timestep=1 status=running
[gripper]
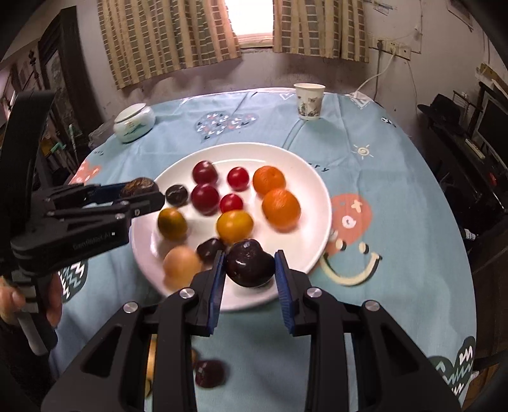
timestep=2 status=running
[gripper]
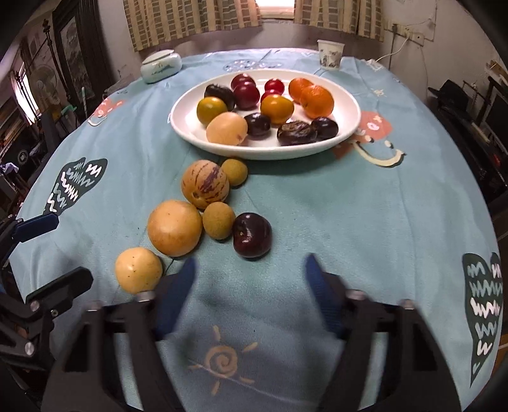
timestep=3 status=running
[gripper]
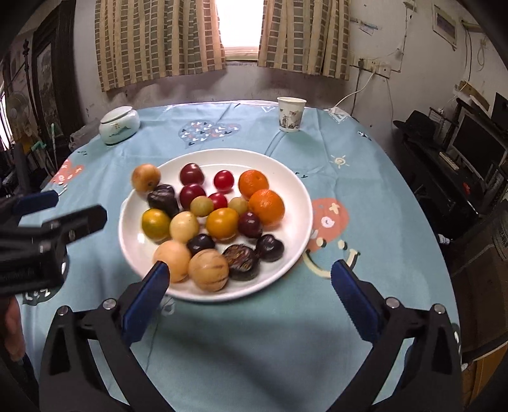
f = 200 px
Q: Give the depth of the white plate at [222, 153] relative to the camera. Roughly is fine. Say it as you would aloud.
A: thirty-three centimetres
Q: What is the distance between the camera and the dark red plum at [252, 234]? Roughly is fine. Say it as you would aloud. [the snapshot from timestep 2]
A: thirteen centimetres
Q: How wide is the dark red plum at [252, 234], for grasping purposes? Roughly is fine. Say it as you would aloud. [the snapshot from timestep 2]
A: three centimetres
